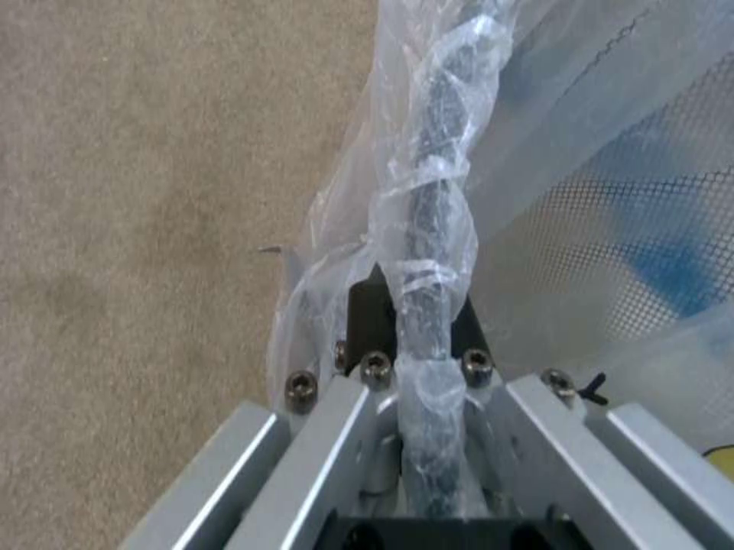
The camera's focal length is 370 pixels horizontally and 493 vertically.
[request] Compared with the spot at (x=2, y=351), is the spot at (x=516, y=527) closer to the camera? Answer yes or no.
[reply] yes
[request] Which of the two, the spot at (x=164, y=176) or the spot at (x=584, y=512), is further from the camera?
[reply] the spot at (x=164, y=176)
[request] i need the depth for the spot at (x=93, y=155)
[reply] 37.8 cm
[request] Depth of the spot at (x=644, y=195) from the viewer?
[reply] 19.4 cm
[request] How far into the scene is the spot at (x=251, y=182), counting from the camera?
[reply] 40.1 cm
